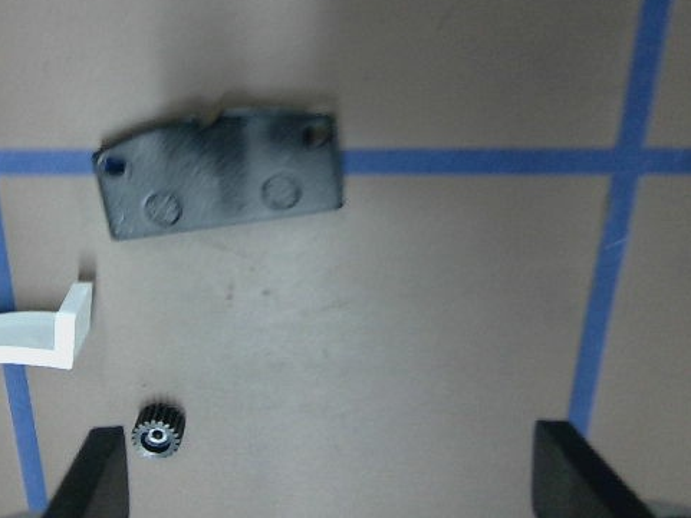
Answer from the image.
Operator: For the tool to point directly at the plate at column 220, row 172, does it move up or down in the camera picture?
a: down
b: up
Robot: b: up
Operator: Would a 6 cm advance of the TCP along its approach vector fall short of the plate at column 220, row 172?
a: No
b: Yes
Robot: b: Yes
Operator: Along the approach direction, how far is the gear at column 158, row 432 past the fingertips?
a: 12.4 cm
b: 6.0 cm
Robot: a: 12.4 cm
Operator: Sideways move to line up with the gear at column 158, row 432, please.
a: left: 6.4 cm
b: right: 6.4 cm
Robot: a: left: 6.4 cm
Operator: what's the side-to-side gap from the fingers to the plate at column 220, row 172
a: left: 3.3 cm
b: right: 3.3 cm
Robot: a: left: 3.3 cm
